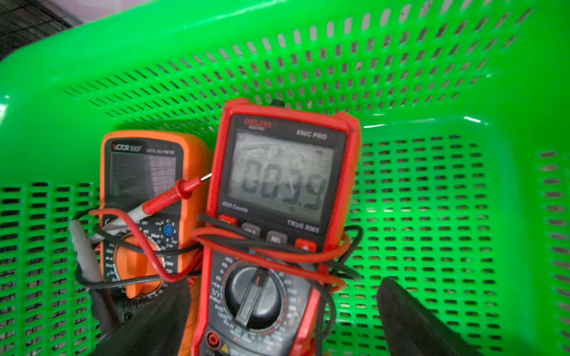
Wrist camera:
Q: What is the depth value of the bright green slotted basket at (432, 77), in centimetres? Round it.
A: 11
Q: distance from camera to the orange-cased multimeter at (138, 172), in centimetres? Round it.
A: 14
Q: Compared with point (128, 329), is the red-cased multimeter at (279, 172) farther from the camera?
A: yes
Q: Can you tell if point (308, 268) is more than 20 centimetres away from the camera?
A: no
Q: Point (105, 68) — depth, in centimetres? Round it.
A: 10
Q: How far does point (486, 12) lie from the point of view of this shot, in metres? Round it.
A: 0.08
